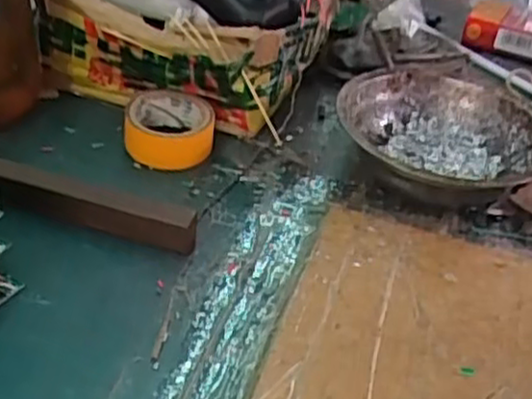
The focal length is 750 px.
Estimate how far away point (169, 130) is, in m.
0.45
